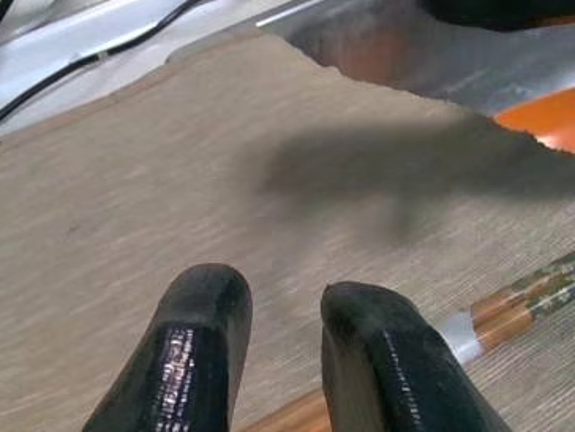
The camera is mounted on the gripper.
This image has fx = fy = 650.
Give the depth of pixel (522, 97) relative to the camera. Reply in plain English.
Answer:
61.9cm or so.
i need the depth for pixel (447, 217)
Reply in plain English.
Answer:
About 24.1cm.
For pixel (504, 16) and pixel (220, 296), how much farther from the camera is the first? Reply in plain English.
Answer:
It's 13.0cm farther away.
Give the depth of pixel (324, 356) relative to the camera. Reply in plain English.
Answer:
The camera is 10.5cm from pixel (324, 356).
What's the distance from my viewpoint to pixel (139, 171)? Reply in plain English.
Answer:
Pixel (139, 171) sits about 30.8cm away.
